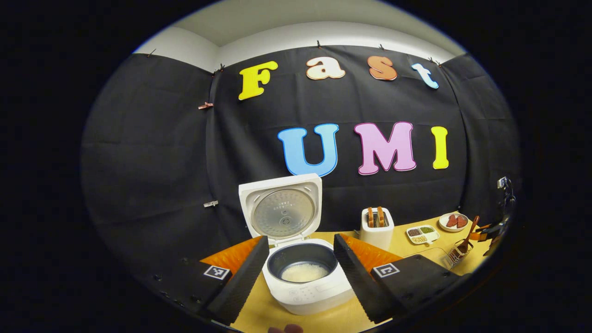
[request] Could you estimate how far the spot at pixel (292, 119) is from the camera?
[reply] Roughly 77.9 cm
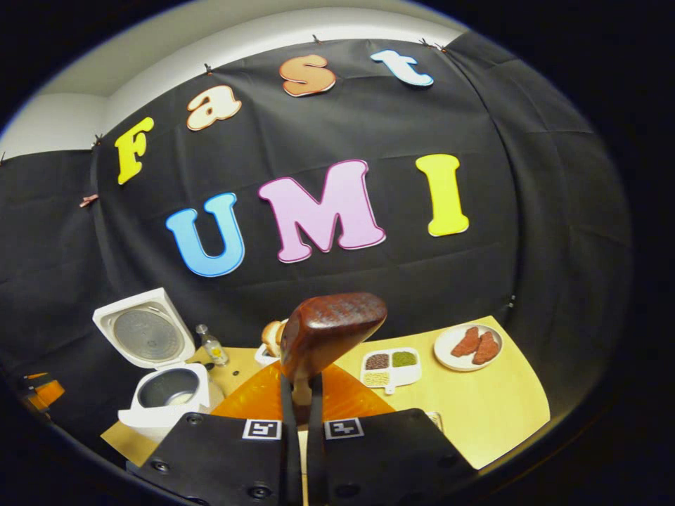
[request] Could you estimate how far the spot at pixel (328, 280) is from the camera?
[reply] Roughly 72.5 cm
